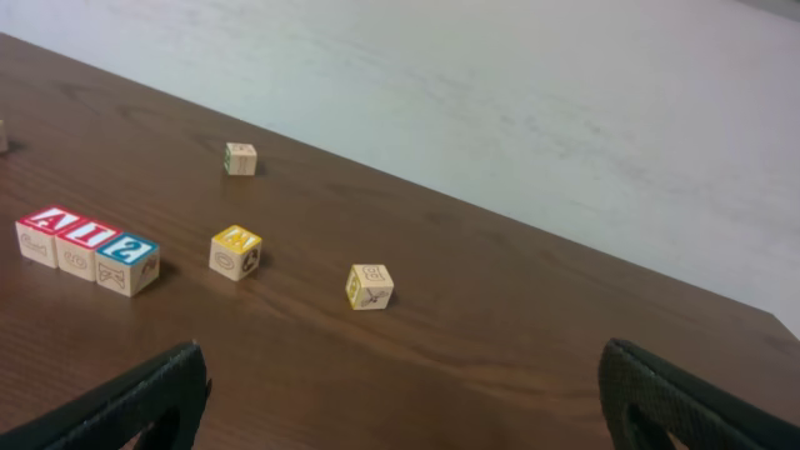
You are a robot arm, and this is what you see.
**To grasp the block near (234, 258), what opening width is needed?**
0.043 metres

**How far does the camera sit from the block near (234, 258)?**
0.331 metres

